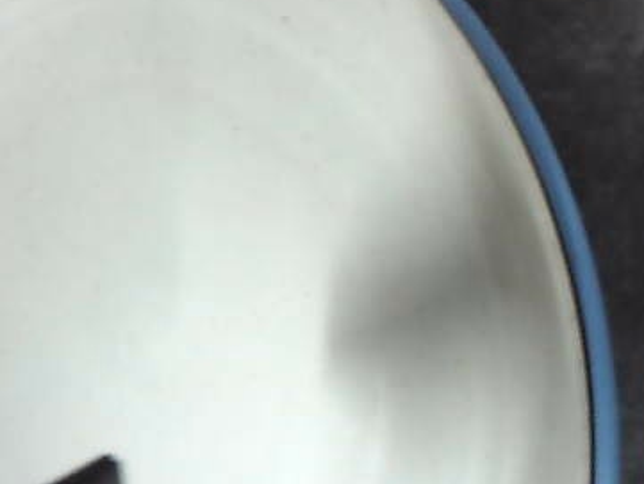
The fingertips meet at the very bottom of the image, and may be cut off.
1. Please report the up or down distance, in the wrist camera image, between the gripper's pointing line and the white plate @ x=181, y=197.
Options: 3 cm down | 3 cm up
3 cm up
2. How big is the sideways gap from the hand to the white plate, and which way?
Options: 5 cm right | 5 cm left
5 cm left
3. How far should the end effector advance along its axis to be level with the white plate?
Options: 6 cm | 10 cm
6 cm
